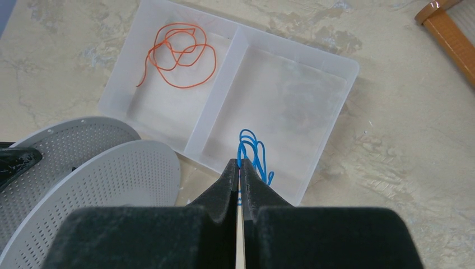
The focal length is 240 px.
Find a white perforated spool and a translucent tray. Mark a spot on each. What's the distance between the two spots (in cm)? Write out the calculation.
White perforated spool: pixel (129, 176), depth ≈ 23.1 cm
Translucent tray: pixel (274, 92), depth ≈ 32.7 cm
Difference across the image ≈ 18.0 cm
Depth difference = 32.7 - 23.1 = 9.6 cm
Straight-line distance = √(difference across the image² + depth difference²) = √(18.0² + 9.6²) = 20.4 cm
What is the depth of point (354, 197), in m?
0.297
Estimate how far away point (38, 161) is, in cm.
20.3
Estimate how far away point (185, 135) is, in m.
0.353
